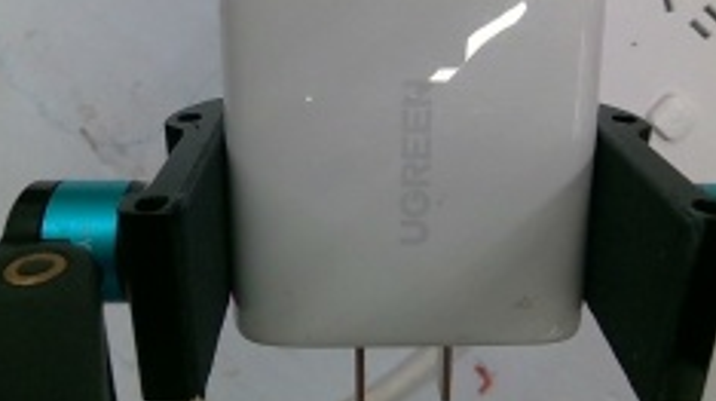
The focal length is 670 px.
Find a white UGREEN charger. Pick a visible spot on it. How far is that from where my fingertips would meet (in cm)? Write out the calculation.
Where the fingertips would meet: pixel (399, 155), depth ~ 11.2 cm
White UGREEN charger: pixel (408, 62), depth ~ 8.5 cm
Ahead = object depth - fingertip depth = 8.5 - 11.2 = -2.7 cm
Right of the fingertips ~ -0.1 cm
Down from the fingertips ~ -1.2 cm
Total distance = sqrt(ahead**2 + right**2 + down**2) = sqrt((-2.7)**2 + (-0.1)**2 + (-1.2)**2) = 3.0 cm
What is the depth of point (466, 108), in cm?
8.7
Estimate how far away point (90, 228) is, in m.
0.084
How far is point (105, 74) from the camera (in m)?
0.246
